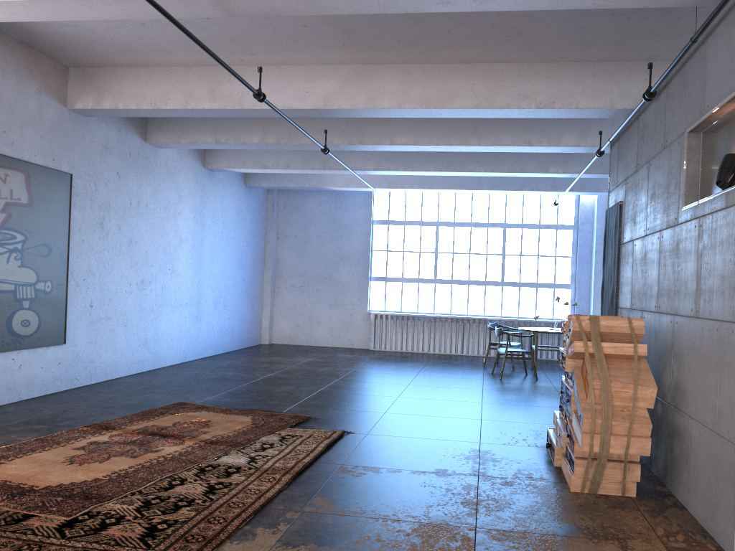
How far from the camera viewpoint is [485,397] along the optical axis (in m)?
8.71

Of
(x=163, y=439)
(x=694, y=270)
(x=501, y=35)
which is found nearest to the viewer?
(x=694, y=270)

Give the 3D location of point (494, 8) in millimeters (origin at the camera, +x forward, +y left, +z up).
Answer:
(4531, -713, 2000)

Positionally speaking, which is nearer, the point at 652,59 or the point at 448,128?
the point at 652,59

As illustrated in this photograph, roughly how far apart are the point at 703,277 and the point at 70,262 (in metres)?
7.15

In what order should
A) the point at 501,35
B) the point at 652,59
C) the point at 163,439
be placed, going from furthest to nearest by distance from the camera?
the point at 652,59
the point at 501,35
the point at 163,439

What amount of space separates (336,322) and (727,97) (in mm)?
11547

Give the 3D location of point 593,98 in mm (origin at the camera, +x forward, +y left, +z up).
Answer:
(6850, -2139, 2057)

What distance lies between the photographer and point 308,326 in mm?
14917

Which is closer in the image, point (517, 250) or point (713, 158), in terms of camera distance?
point (713, 158)

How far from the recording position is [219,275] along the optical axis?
12.4 metres

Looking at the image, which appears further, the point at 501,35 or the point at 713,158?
the point at 501,35

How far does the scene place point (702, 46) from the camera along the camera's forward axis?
14.8 feet

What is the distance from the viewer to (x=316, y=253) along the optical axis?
14895 millimetres

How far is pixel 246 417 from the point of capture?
6.65 metres

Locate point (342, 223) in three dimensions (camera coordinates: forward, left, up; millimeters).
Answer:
(14802, 1208, 1536)

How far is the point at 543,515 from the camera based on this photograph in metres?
4.16

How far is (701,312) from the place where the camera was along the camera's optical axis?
14.0 ft

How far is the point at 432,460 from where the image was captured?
537 cm

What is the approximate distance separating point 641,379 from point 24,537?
401 cm

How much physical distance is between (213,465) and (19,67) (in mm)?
5100

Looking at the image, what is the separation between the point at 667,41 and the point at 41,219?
278 inches

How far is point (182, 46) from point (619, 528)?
20.5 ft
